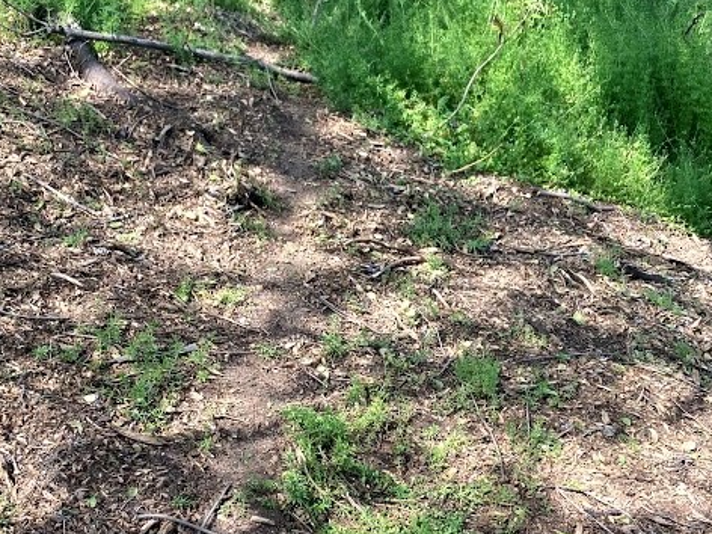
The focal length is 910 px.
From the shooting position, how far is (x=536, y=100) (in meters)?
5.29

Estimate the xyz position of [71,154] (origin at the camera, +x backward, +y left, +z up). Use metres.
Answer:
(-4.39, 1.38, 0.54)

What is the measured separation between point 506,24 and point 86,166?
277 centimetres

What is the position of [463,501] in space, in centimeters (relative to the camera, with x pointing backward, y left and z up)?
(-307, -36, -79)

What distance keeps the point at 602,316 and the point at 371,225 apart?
117 cm

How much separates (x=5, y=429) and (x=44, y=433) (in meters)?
0.13

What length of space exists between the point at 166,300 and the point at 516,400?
4.79 feet

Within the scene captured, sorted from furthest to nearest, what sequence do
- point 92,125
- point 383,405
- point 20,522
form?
1. point 92,125
2. point 383,405
3. point 20,522

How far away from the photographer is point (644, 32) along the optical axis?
576 cm

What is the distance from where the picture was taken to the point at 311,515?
2927 millimetres

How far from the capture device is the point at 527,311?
4.08 metres

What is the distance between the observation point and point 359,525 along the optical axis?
9.58ft

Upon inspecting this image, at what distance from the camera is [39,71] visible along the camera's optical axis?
484 centimetres

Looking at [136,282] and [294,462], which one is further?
[136,282]

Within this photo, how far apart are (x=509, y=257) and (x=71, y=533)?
8.26 ft

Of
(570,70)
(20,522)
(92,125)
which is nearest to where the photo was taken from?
(20,522)

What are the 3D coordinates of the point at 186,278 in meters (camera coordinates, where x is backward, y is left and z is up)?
(-3.88, 0.73, -0.05)

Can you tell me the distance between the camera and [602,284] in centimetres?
438

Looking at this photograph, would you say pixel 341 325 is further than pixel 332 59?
No

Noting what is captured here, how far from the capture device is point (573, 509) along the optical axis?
311 centimetres

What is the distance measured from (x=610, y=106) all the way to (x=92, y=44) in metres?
3.05

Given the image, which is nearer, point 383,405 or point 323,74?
point 383,405

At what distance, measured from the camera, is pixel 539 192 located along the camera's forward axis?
16.6 feet
